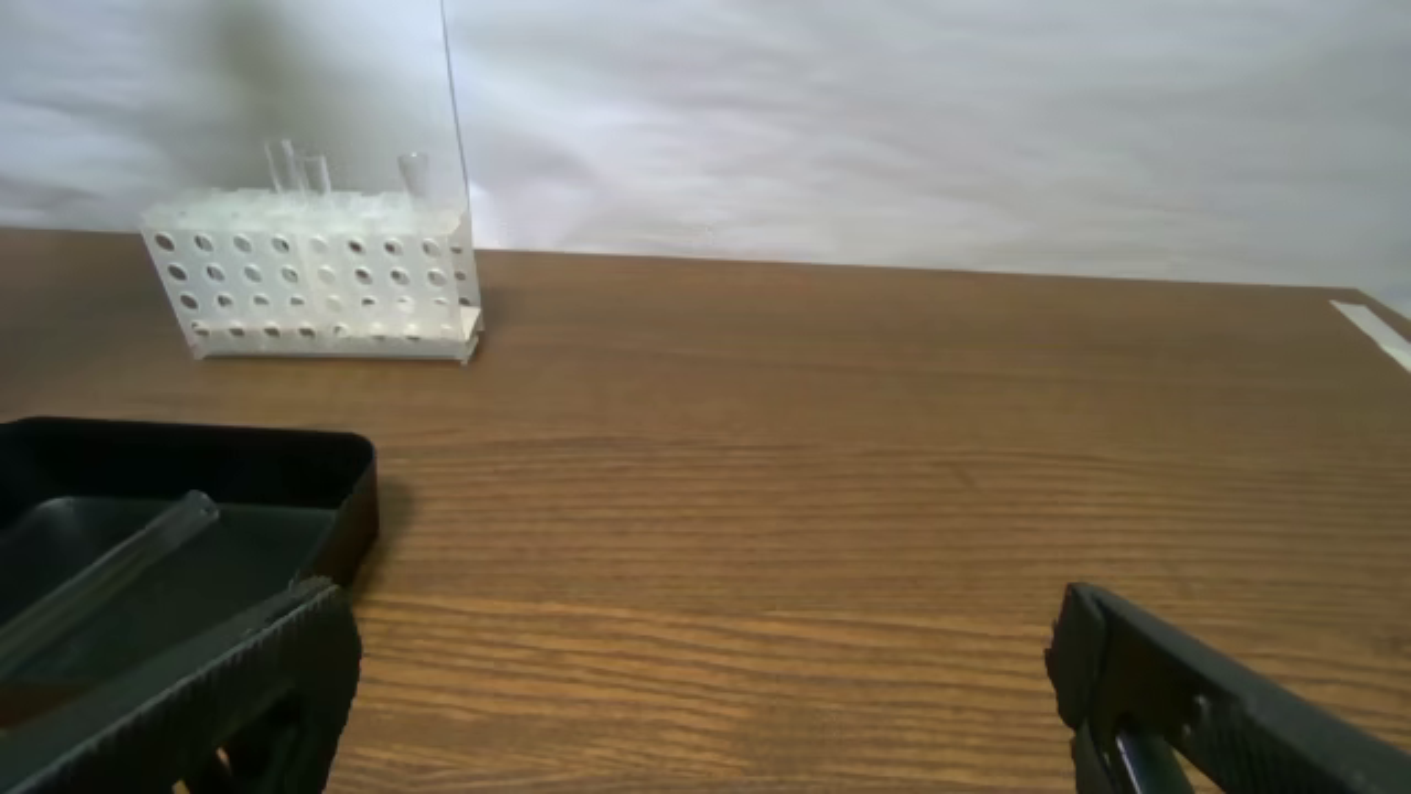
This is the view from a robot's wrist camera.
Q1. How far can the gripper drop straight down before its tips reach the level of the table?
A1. 169 millimetres

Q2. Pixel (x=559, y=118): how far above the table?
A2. 112 millimetres

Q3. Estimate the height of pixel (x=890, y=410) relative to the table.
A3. 0 millimetres

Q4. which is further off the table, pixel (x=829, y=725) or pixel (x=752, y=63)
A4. pixel (x=752, y=63)

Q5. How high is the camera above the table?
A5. 250 millimetres

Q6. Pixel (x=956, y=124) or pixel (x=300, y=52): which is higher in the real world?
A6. pixel (x=300, y=52)

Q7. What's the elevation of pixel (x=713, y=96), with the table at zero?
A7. 134 millimetres

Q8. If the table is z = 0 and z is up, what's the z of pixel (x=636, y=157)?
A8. 85 millimetres

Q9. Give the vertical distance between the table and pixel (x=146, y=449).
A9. 31 millimetres

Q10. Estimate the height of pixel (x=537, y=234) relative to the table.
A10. 16 millimetres

